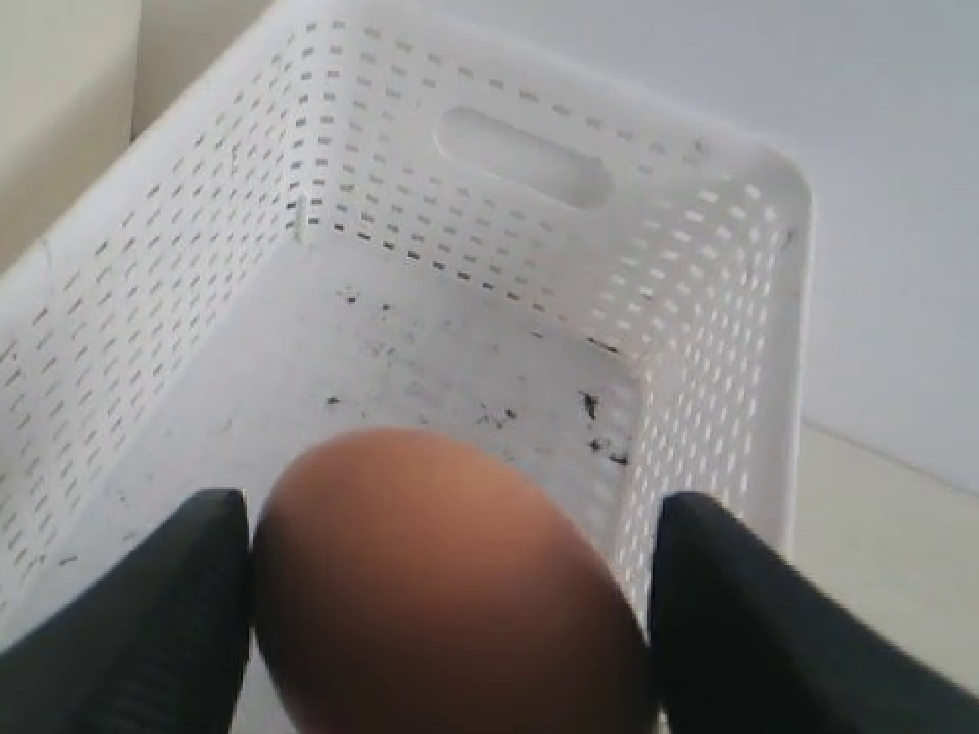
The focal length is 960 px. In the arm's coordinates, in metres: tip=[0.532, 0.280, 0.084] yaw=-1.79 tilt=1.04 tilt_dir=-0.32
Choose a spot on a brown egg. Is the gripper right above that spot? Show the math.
Brown egg: at (448, 615)
Where the gripper would land: (459, 564)
Offset right in the image: about -0.004 m
Offset up in the image: about -0.011 m
Image right, in the arm's axes = (cos(yaw), sin(yaw)) = (cos(-1.79), sin(-1.79)) = (-0.217, -0.976)
Image up, in the arm's axes = (-sin(yaw), cos(yaw)) = (0.976, -0.217)
Move = offset right * image right + offset up * image up = -0.004 * (-0.217, -0.976) + (-0.011) * (0.976, -0.217) = (-0.010, 0.006) m
Target = tip + move = (0.532, 0.280) + (-0.010, 0.006) = (0.522, 0.286) m
Distance to move = sqrt((-0.010)^2 + 0.006^2) = 0.012 m
Lined up (within 0.02 m)? 0.012 < 0.02, so yes
